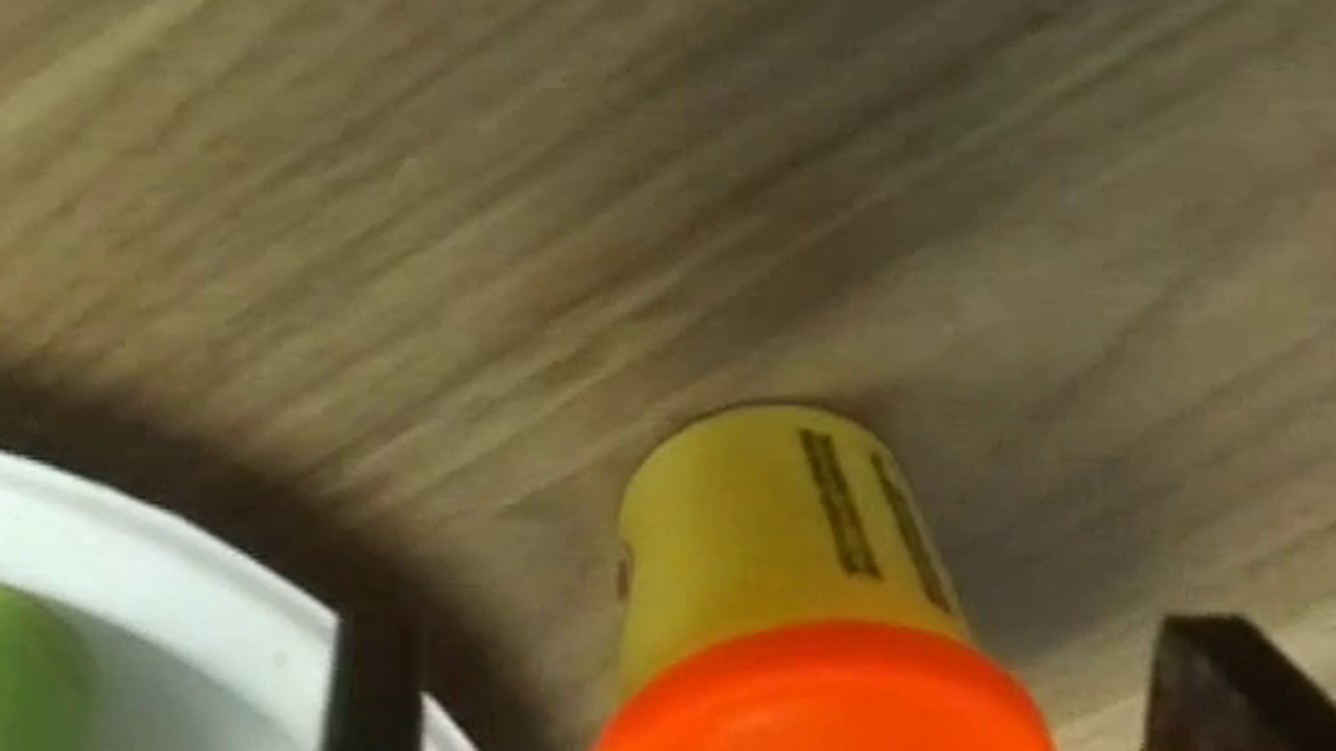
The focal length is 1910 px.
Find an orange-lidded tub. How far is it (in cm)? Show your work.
Location: (812, 676)
Endpoints: (609, 697), (1030, 697)
Span in the image = 1030 - 609 = 421 px
Real span ~ 4.3 cm
Distance = focal length * real span / span in the image = 1910 * 4.3 / 421 = 19.5 cm
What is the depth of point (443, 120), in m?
0.214
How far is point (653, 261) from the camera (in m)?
0.224
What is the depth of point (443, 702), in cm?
26.7
